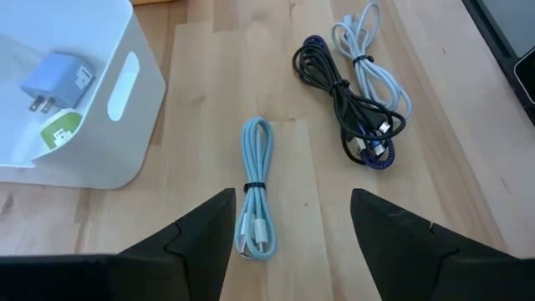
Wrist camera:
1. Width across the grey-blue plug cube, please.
approximately 49 mm
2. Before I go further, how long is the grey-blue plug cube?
approximately 69 mm
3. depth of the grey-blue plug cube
approximately 244 mm
